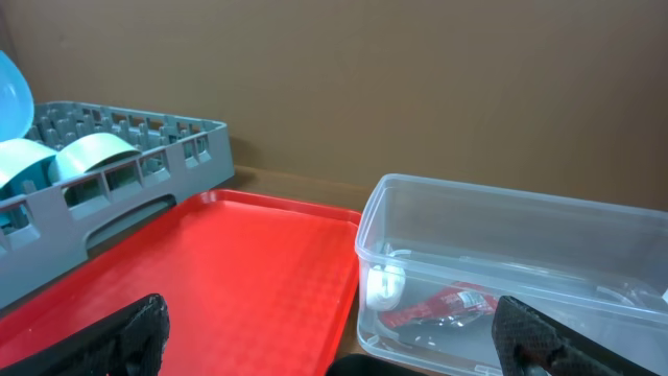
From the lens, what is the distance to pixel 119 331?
0.239ft

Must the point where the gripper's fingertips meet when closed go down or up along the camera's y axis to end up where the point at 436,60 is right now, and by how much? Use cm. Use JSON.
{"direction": "up", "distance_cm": 23.1}

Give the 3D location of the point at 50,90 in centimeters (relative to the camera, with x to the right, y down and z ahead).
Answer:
(-68.4, -23.6, 81.9)

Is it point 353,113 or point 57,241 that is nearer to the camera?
point 57,241

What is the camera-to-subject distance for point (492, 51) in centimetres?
49.4

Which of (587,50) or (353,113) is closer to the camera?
(587,50)

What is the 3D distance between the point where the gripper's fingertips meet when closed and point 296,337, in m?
0.246

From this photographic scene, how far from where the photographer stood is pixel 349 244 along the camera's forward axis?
0.452 meters

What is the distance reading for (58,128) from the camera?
28.74 inches

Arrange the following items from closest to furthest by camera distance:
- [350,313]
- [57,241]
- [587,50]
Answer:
[350,313] → [57,241] → [587,50]

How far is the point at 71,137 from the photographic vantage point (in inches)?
27.73

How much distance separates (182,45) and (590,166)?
741mm

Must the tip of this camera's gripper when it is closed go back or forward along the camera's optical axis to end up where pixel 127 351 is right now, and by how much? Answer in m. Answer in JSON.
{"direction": "back", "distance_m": 0.018}

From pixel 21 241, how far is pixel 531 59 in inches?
26.26

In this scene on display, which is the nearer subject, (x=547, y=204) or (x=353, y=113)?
(x=547, y=204)

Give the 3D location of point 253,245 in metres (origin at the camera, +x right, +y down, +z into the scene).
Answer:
(-0.102, 0.077, 0.444)

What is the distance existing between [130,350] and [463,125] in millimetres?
552

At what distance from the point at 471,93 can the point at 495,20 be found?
10.4 centimetres

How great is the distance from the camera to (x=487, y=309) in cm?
27.4

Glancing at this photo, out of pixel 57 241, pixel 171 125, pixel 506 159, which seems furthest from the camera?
pixel 171 125

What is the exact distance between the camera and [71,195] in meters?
0.401

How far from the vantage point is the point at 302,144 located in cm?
65.2

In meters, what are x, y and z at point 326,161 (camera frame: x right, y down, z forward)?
(-0.009, -0.049, 0.648)

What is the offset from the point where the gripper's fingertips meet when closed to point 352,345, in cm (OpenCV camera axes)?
(2.0, 11.1, 21.5)

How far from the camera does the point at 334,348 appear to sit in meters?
0.299

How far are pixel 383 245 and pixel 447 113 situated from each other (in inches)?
10.10

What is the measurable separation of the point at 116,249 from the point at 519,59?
0.600 m
